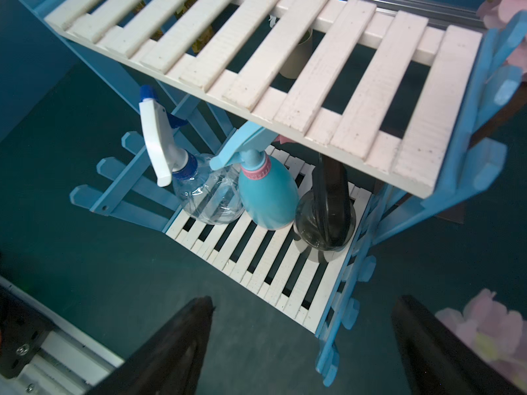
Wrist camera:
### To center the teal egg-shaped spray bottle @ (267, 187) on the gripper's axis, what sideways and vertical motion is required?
Left 3.6 cm, then down 2.7 cm

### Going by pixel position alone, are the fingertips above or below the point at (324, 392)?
Above

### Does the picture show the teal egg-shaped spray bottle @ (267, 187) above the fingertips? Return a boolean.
True

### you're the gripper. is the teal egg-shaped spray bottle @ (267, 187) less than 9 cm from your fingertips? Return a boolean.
False

